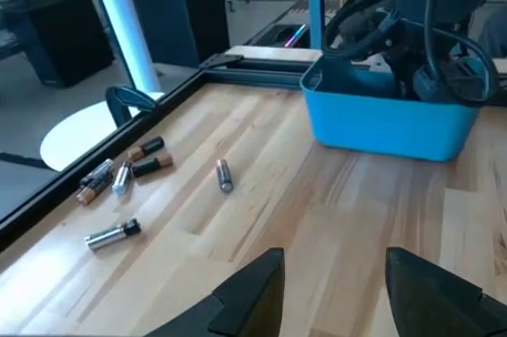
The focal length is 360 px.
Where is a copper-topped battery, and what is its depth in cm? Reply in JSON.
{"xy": [153, 145], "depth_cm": 46.9}
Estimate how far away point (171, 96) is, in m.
0.564
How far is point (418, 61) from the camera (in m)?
0.352
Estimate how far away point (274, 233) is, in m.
0.349
